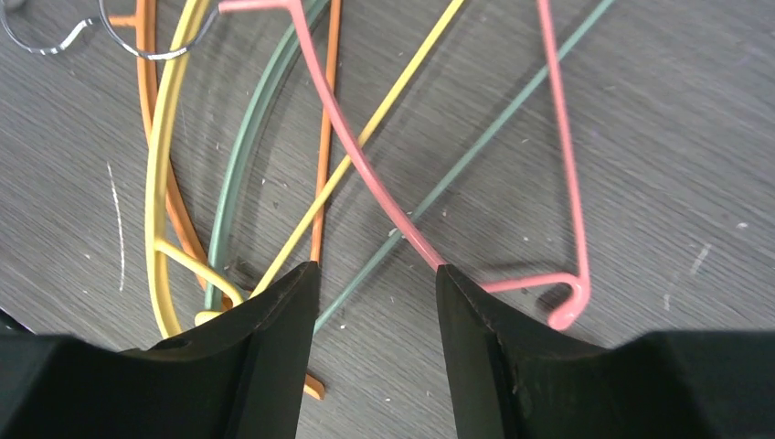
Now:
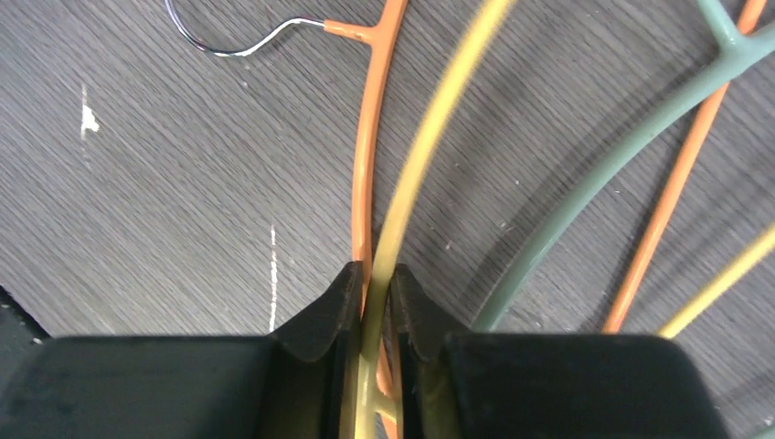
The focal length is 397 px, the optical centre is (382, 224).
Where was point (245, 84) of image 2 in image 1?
[72, 72]
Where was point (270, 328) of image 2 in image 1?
[121, 238]
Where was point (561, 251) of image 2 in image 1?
[285, 131]
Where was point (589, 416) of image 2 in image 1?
on the gripper
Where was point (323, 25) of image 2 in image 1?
[111, 23]
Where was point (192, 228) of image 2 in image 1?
[57, 178]
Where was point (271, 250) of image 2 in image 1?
[110, 180]
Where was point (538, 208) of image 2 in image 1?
[264, 107]
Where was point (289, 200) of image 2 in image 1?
[114, 142]
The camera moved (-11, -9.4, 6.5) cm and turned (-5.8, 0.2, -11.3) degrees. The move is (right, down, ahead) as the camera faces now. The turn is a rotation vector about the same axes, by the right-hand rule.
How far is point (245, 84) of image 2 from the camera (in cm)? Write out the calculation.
Match in image 1: (72, 72)
Lens distortion: small
Corrected for the turn = (72, 72) rotated by (5.8, -0.2, 11.3) degrees = (95, -39)
Disparity in x = 95 - 245 = -150 px
Pixels from centre = 95 - 382 = -287 px
Depth = (focal length * move right - pixels from centre * move ahead) / disparity = (397 * (-11) - (-287) * 6.5) / (-150) = (-4367 - (-1865.5)) / (-150) = -2501.5 / (-150) = 16.7 cm
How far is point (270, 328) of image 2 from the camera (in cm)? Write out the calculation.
Match in image 1: (121, 238)
Lens distortion: small
Corrected for the turn = (121, 238) rotated by (5.8, -0.2, 11.3) degrees = (123, 146)
Disparity in y = 146 - 328 = -182 px
Pixels from centre = 146 - 224 = -78 px
Depth = (focal length * move down - pixels from centre * move ahead) / disparity = (397 * (-9.4) - (-78) * 6.5) / (-182) = (-3731.8 - (-507)) / (-182) = -3224.8 / (-182) = 17.7 cm
